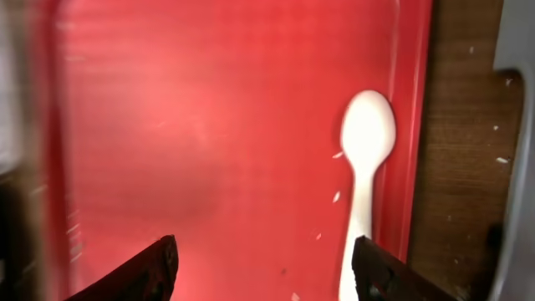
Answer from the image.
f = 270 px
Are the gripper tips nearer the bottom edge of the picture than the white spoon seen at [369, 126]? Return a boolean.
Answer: True.
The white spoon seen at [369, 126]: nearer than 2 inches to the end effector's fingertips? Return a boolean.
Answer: False
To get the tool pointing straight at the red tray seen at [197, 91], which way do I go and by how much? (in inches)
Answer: 2.1 inches left, then 1.0 inches up.
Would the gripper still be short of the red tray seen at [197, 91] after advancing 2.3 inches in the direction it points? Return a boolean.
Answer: True
